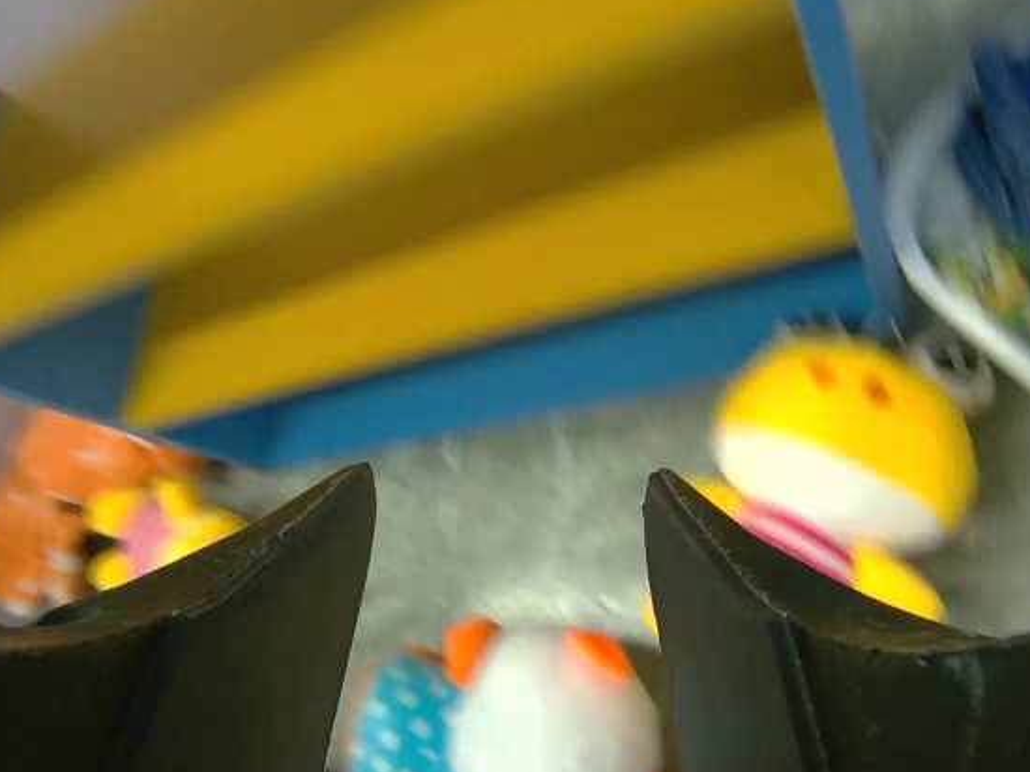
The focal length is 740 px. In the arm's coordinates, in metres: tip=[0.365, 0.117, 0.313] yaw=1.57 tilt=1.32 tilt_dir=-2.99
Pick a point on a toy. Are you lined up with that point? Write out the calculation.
Toy: pixel (523, 735)
Spot straight below the gripper: (742, 588)
Offset right in the image ≈ -0.131 m
Offset up in the image ≈ -0.056 m
Image right, in the arm's axes = (cos(yaw), sin(yaw)) = (cos(1.57), sin(1.57)) = (0.001, 1.000)
Image up, in the arm's axes = (-sin(yaw), cos(yaw)) = (-1.000, 0.001)
Move = offset right × image right + offset up × image up = -0.131 × (0.001, 1.000) + (-0.056) × (-1.000, 0.001) = (0.056, -0.131) m
New position = tip + move = (0.365, 0.117) + (0.056, -0.131) = (0.421, -0.014) m
Length of the move = √(0.056² + (-0.131)²) = 0.142 m
Lined up (within 0.02 m)? 0.142 ≥ 0.02, so no
